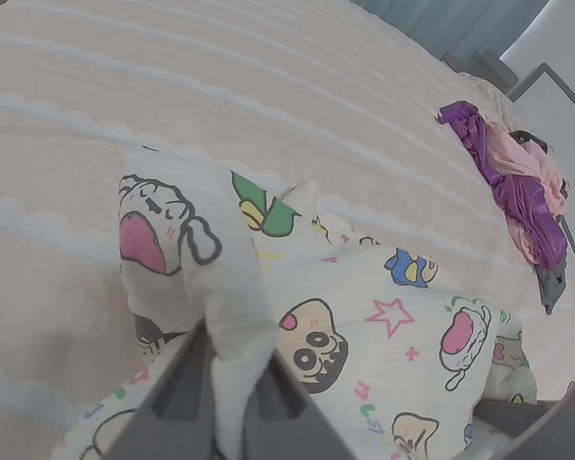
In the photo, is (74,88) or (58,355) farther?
(74,88)

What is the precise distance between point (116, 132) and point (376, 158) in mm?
242

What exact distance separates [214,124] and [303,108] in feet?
0.35

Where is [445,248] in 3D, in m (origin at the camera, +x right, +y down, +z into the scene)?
(0.165, 0.023, 0.260)

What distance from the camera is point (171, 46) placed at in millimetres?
195

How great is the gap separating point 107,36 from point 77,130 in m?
0.14

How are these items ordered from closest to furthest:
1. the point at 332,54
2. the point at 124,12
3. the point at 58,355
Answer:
the point at 58,355 → the point at 124,12 → the point at 332,54

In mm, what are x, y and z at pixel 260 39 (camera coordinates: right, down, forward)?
(-24, -245, 278)

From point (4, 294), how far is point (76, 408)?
0.06 metres

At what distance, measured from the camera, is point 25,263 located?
0.08m

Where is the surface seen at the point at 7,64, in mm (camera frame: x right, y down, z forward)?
(-221, -128, 100)

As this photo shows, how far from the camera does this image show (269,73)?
0.806 ft

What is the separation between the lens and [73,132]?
0.12m

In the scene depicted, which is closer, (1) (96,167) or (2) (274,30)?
(1) (96,167)

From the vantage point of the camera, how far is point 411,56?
0.70 metres

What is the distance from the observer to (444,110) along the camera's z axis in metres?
0.49

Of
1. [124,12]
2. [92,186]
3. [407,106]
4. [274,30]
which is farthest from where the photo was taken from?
[407,106]

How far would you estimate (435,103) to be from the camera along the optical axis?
51.6cm

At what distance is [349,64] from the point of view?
36.8cm

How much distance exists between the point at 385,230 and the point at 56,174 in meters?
0.24

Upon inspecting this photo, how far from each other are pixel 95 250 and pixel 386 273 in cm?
16.6

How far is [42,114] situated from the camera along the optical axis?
0.11 metres

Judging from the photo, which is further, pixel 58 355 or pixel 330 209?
pixel 330 209
